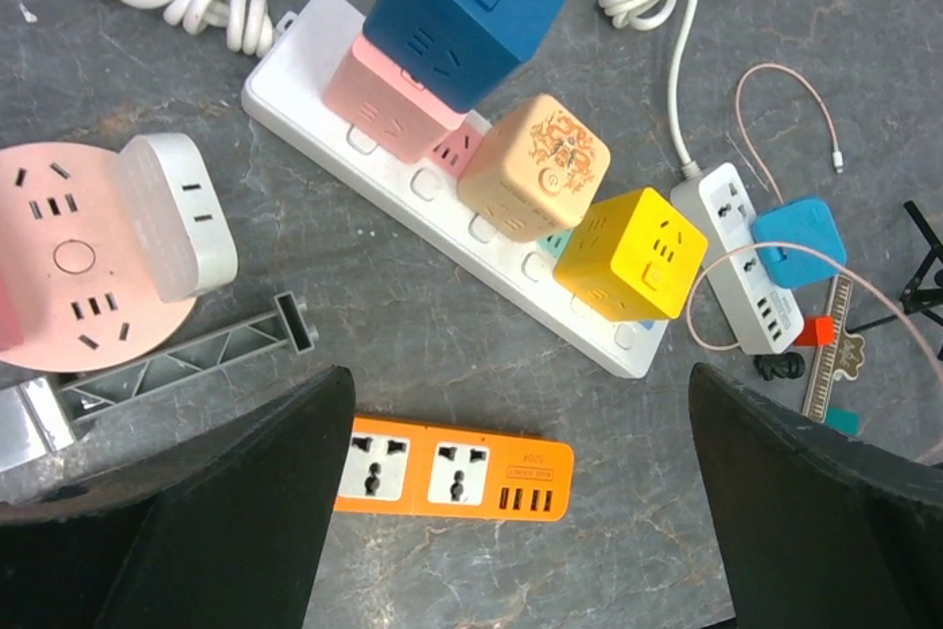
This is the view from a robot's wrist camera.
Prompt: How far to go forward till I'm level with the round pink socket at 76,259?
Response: approx. 9.7cm

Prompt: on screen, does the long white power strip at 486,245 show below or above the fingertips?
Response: above

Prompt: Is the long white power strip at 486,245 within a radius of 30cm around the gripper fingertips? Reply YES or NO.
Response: YES

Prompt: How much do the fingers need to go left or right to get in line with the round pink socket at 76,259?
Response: 19.4cm to the left

